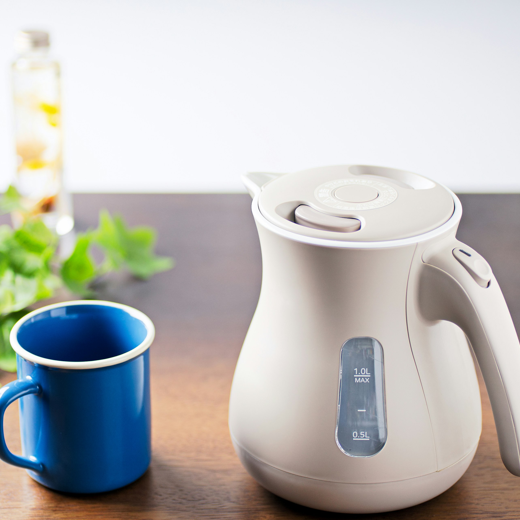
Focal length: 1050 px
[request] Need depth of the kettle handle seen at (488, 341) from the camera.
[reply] Maybe 61.2 cm.
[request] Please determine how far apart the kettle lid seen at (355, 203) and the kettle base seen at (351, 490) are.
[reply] Approximately 17.6 cm.
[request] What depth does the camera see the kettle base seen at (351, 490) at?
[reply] It's about 64.6 cm away.
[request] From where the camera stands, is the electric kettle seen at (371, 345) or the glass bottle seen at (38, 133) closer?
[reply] The electric kettle.
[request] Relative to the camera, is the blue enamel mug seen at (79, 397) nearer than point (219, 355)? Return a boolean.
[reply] True
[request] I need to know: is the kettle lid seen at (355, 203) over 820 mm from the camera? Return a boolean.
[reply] False
